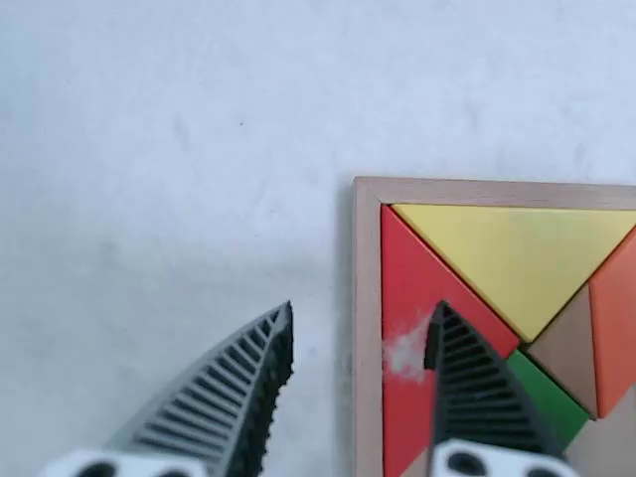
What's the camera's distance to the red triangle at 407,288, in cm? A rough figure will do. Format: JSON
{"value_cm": 16}

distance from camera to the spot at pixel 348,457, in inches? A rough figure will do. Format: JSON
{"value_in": 6}

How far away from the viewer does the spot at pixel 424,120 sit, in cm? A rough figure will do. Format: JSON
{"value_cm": 18}

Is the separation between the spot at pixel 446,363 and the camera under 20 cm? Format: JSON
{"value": true}

